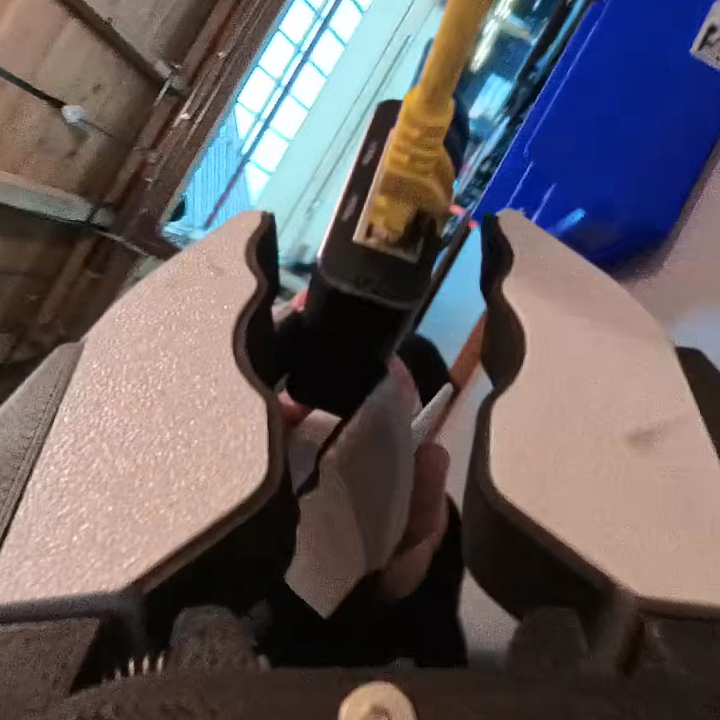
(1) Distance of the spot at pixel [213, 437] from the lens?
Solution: Estimated at 8.1 centimetres.
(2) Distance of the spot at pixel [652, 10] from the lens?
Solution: Estimated at 38.2 centimetres.
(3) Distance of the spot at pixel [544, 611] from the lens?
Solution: Estimated at 6.5 centimetres.
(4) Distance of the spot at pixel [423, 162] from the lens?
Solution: Estimated at 10.9 centimetres.
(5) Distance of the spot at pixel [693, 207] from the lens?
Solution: Estimated at 38.3 centimetres.
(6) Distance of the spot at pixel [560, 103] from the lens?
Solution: Estimated at 38.1 centimetres.
